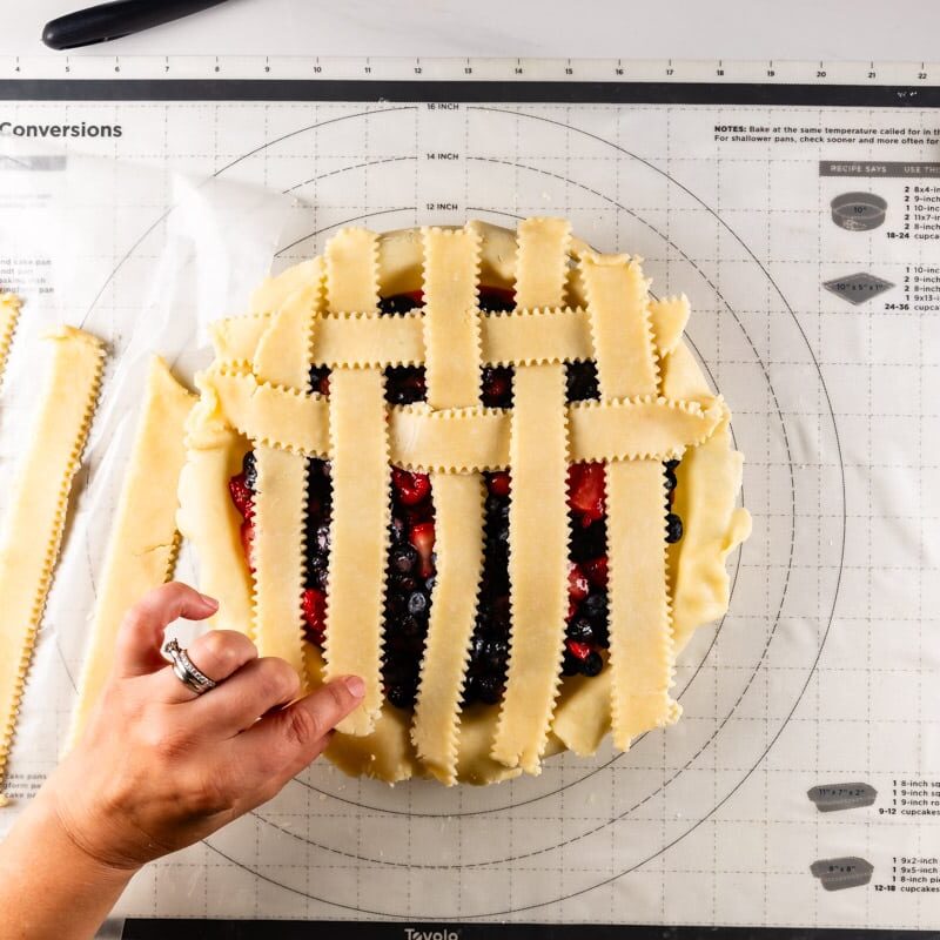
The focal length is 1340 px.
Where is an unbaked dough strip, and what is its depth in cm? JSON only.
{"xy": [449, 497], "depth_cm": 63.7}
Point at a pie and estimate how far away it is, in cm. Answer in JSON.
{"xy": [465, 491], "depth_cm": 63.8}
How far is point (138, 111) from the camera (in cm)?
74.6
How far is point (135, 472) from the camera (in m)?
0.72
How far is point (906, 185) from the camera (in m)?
0.75
